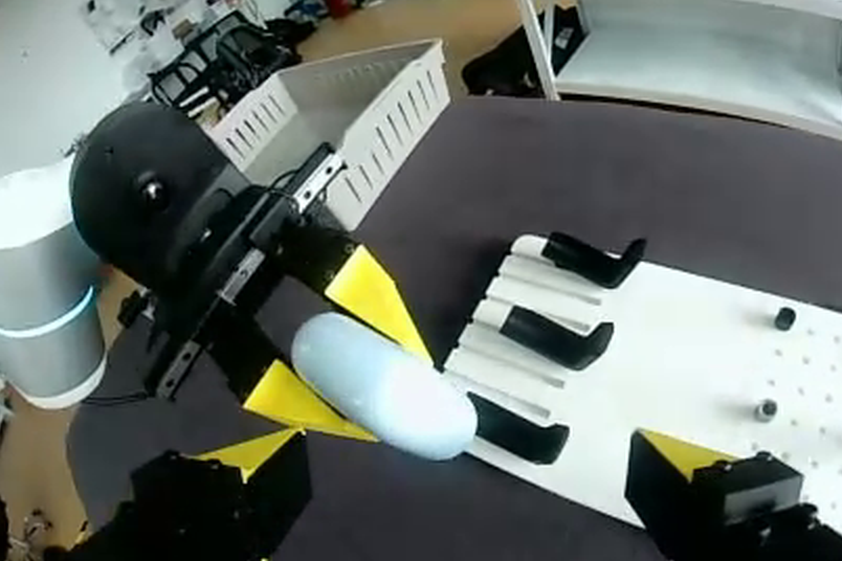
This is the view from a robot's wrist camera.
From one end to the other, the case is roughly 5.6 cm.
